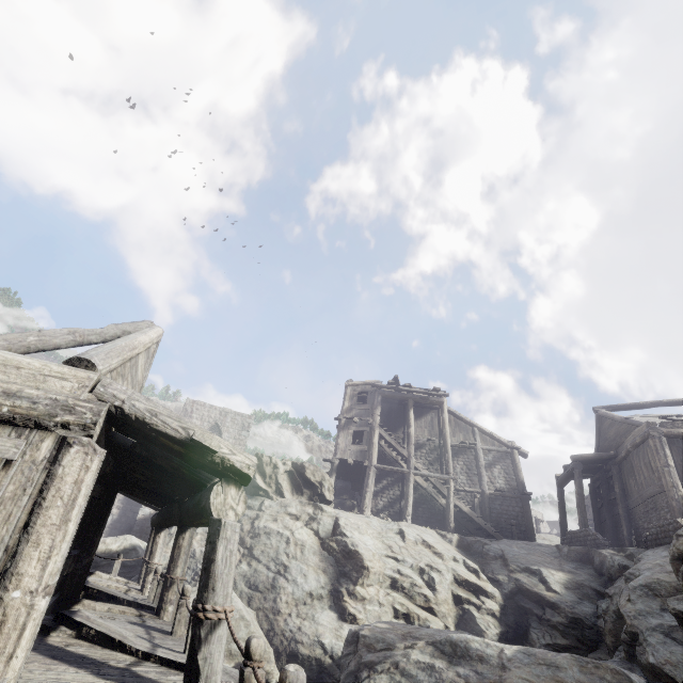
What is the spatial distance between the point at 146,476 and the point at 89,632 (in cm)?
308

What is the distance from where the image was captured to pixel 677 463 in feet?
50.2

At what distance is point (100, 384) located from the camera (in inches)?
181

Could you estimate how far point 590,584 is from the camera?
43.5ft

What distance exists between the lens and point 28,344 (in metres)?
6.90

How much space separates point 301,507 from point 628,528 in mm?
17213

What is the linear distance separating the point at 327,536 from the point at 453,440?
42.8 feet

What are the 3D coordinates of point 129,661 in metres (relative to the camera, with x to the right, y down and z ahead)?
(-2.88, 4.34, 4.64)

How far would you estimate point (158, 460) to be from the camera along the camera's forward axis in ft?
18.8

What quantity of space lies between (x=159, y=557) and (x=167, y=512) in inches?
144

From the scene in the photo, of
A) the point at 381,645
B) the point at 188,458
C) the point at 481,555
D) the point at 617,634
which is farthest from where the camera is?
the point at 481,555

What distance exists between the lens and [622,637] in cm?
895

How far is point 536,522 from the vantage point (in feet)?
143

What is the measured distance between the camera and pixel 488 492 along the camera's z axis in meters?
21.7

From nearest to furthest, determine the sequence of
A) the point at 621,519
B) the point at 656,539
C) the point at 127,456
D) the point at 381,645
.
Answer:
the point at 127,456 → the point at 381,645 → the point at 656,539 → the point at 621,519

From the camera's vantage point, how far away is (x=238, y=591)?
40.7ft

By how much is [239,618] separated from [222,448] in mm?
9002

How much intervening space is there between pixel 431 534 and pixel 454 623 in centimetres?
402

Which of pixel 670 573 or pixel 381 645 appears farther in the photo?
pixel 670 573

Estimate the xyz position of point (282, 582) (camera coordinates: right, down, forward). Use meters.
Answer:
(-2.14, 8.69, 12.34)

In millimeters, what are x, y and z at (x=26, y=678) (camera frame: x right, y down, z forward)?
(-3306, 3530, 3580)

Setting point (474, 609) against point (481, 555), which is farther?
point (481, 555)

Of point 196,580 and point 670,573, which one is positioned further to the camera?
point 196,580
